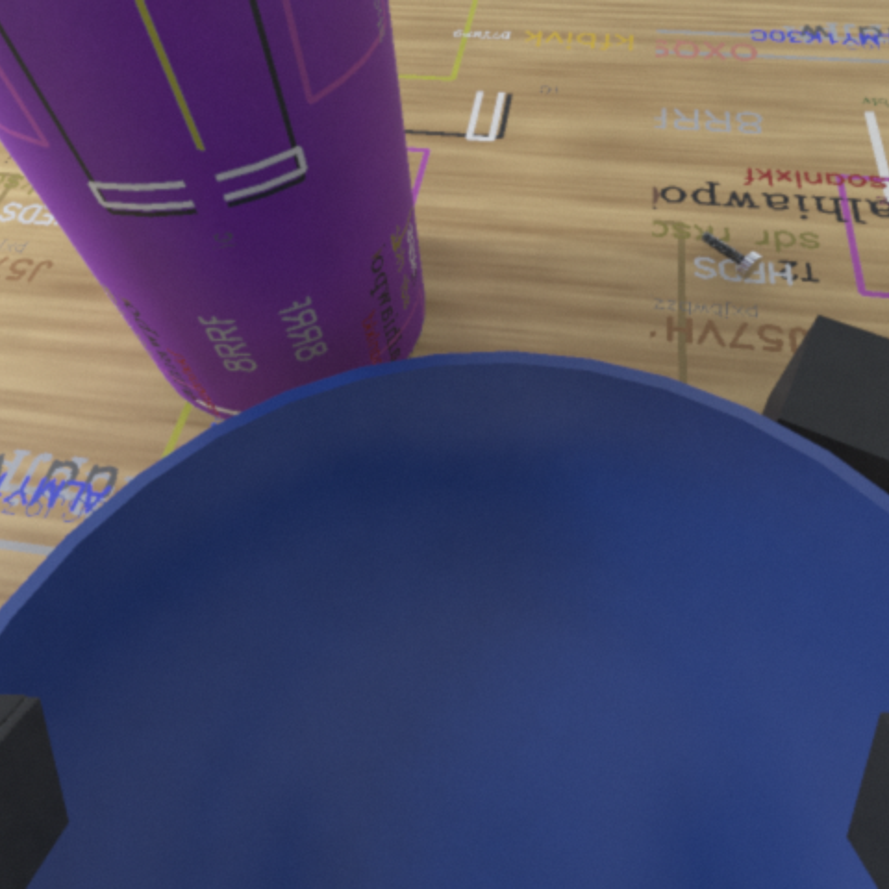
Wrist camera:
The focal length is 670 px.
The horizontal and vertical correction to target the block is 0.081 m right and 0.029 m up.
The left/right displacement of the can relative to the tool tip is 0.039 m left.
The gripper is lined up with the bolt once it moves 0.076 m right and 0.053 m up.
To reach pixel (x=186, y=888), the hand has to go left.
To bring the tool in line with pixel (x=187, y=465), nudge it left.
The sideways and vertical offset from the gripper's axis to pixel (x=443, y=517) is 0.004 m left and 0.004 m up.
